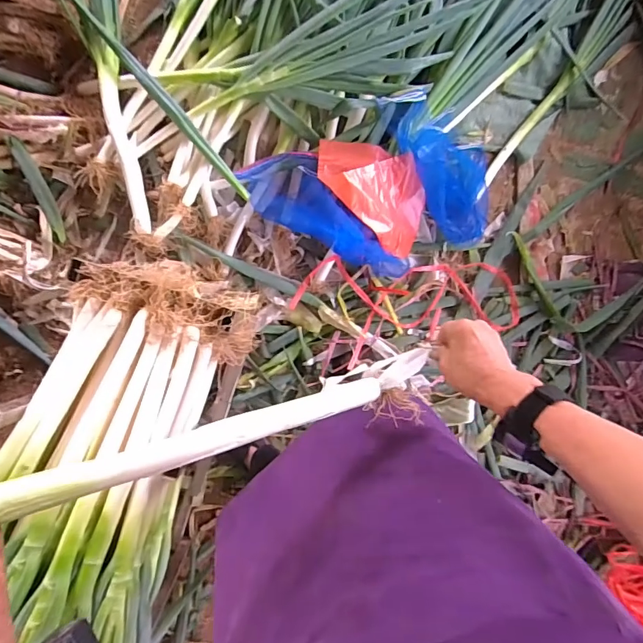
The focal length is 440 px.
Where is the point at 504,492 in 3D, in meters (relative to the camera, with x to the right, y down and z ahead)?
(0.180, 0.168, 0.431)

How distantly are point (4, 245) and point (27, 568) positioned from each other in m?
0.74

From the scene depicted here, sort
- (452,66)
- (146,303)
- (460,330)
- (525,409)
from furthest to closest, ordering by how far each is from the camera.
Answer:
1. (452,66)
2. (146,303)
3. (460,330)
4. (525,409)

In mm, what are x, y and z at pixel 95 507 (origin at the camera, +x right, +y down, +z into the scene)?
(-338, 278, 656)

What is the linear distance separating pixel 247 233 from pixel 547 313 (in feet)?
2.57

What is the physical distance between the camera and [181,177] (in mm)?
981

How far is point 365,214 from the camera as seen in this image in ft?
3.11

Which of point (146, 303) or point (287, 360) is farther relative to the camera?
point (287, 360)

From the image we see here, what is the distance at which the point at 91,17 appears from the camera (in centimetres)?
90.9

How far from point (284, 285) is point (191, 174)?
0.33 meters

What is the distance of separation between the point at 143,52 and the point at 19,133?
1.116 ft

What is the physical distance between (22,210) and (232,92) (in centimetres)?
56.3

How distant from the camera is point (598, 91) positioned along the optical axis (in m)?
1.14

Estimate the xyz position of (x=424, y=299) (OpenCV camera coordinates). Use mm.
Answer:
(260, -56, 1109)

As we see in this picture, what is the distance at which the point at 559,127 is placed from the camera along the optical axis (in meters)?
1.16

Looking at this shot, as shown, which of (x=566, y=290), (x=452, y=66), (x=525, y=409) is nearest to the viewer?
(x=525, y=409)

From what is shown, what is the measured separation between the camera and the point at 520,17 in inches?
40.80

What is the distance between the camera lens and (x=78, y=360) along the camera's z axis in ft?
2.38

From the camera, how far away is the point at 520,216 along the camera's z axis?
114.4cm

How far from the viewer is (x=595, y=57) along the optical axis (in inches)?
44.73

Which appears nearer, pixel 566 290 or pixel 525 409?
pixel 525 409

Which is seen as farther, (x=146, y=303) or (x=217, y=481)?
(x=217, y=481)

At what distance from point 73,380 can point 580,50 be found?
1381 mm
